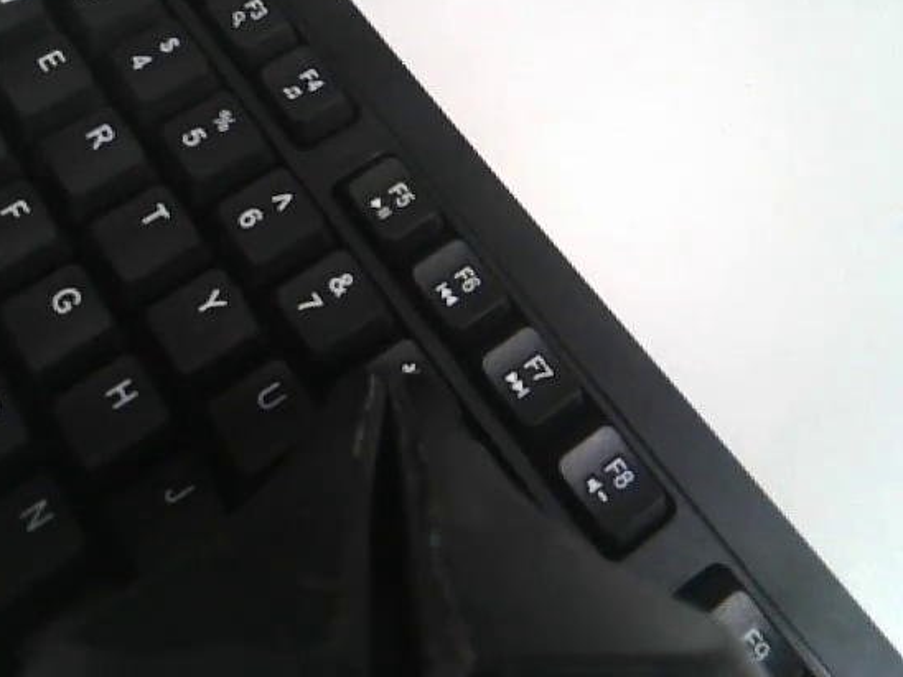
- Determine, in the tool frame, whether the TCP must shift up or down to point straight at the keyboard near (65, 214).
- up
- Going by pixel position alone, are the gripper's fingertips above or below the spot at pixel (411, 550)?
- above
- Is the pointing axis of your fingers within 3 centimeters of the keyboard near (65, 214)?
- no
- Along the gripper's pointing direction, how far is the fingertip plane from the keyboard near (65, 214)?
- 3.4 centimeters
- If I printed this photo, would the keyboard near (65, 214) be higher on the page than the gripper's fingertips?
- yes
